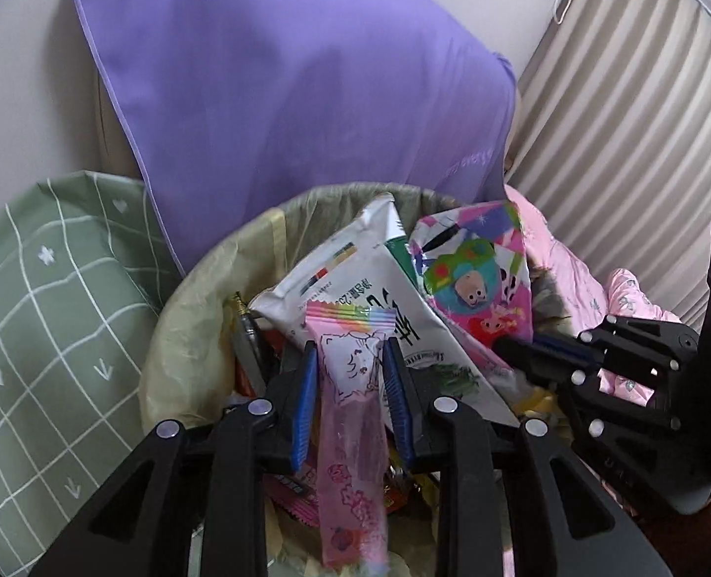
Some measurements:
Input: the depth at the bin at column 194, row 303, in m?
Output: 0.114 m.
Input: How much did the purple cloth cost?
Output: The photo can't tell me that.
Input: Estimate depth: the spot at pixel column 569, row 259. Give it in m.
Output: 1.224 m.
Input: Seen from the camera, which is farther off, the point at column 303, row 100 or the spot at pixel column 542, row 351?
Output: The point at column 303, row 100.
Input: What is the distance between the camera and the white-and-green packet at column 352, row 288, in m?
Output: 0.136 m.
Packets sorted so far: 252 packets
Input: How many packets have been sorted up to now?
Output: 252 packets
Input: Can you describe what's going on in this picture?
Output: A black gripper with blue pads holds a slim pink packet above a round container of colorful packets, with purple and green grid-patterned fabric nearby.
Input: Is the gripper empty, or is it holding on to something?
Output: Holding something
